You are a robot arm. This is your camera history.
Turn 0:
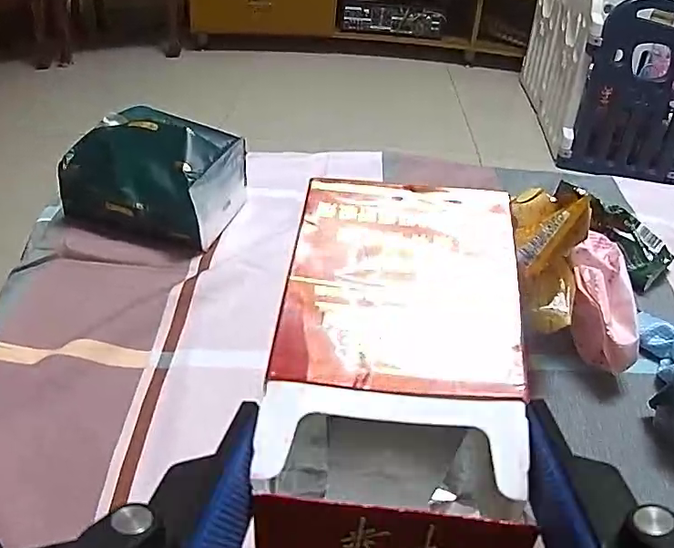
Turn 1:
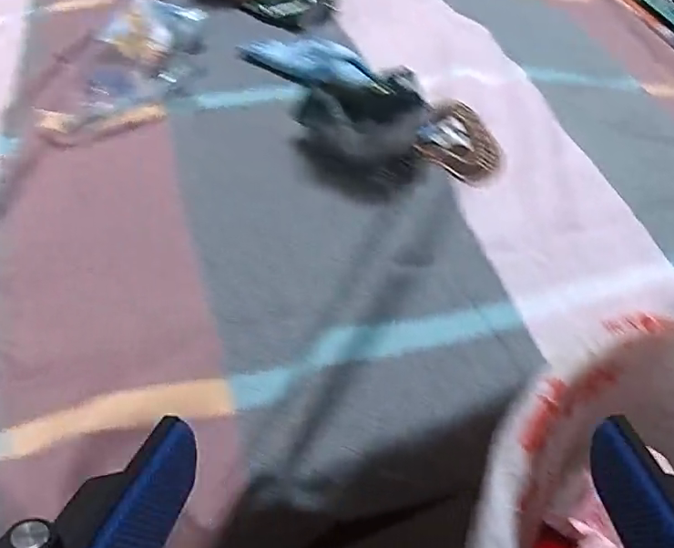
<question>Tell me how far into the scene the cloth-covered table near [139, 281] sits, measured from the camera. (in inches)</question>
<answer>The depth is 10.1 inches.</answer>
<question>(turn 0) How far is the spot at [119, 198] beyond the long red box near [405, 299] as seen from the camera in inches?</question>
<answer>by 12.7 inches</answer>
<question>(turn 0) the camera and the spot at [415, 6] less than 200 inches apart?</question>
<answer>Yes</answer>
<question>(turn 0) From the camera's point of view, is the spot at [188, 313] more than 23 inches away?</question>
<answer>No</answer>
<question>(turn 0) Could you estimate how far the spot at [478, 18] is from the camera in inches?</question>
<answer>It's roughly 82.6 inches from the lens.</answer>
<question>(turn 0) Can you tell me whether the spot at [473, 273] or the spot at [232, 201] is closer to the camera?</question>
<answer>The spot at [473, 273].</answer>
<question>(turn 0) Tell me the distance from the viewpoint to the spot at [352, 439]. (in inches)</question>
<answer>Around 4.3 inches.</answer>
